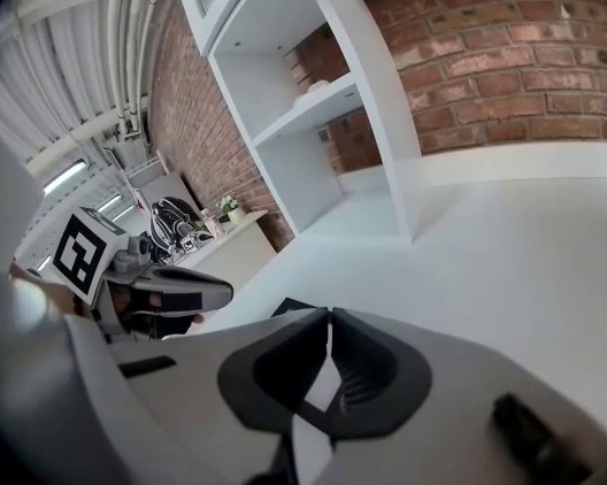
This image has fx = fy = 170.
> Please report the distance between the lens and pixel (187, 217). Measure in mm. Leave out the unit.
1141
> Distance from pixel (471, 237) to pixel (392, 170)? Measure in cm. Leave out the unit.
16.0
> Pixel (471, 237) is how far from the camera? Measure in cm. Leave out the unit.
18.6
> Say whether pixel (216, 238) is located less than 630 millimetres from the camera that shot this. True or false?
false
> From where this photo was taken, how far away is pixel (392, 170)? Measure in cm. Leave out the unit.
19.2
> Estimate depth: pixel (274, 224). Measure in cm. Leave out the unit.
116.7
